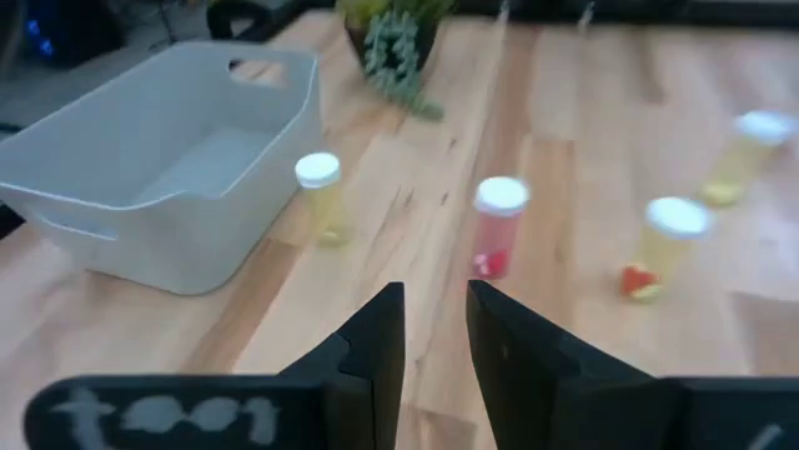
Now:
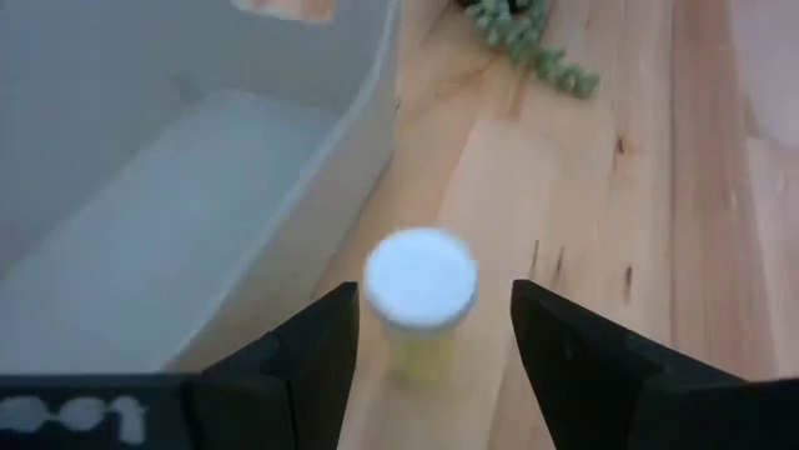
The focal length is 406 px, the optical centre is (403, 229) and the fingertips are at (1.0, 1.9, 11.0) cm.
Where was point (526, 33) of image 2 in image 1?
[404, 88]
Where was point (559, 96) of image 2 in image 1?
[423, 121]
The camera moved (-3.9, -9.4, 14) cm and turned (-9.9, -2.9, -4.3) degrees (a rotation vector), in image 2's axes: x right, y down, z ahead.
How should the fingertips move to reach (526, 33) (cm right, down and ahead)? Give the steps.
In image 1: (404, 88)
Lens distortion: small
Without the rotation = (404, 88) rotated by (9.9, 2.9, 4.3) degrees = (440, 4)
Parallax in x = 440 − 526 = -86 px
Pixels from centre = 440 − 403 = 37 px
Depth = (focal length × move right − pixels from centre × move ahead) ÷ parallax = (406 × (-3.9) − 37 × 14) ÷ (-86) = (-1583.4 − 518) ÷ (-86) = -2101.4 ÷ (-86) = 24.4 cm
Right of the camera ≈ 7.5 cm
Down from the camera ≈ -11.9 cm
Offset = (right, down, depth) − fingertips = (7.5, -11.9, 24.4) − (1.0, 1.9, 11.0) = (6.5, -13.8, 13.4) cm
Is that point where the fingertips would close? no
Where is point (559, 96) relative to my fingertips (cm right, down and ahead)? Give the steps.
In image 1: (423, 121)
Lens distortion: small
Without the rotation = (423, 121) rotated by (9.9, 2.9, 4.3) degrees = (457, 44)
Parallax in x = 457 − 559 = -102 px
Pixels from centre = 457 − 403 = 54 px
Depth = (focal length × move right − pixels from centre × move ahead) ÷ parallax = (406 × (-3.9) − 54 × 14) ÷ (-102) = (-1583.4 − 756) ÷ (-102) = -2339.4 ÷ (-102) = 22.9 cm
Right of the camera = (x − centre x) × depth ÷ focal length = (559 − 403) × 22.9 ÷ 406 = 8.8 cm
Down from the camera = (y − centre y) × depth ÷ focal length = (96 − 229) × 22.9 ÷ 406 = -7.5 cm
Offset = (right, down, depth) − fingertips = (8.8, -7.5, 22.9) − (1.0, 1.9, 11.0) = (7.8, -9.4, 11.9) cm
Is that point where the fingertips would close? no
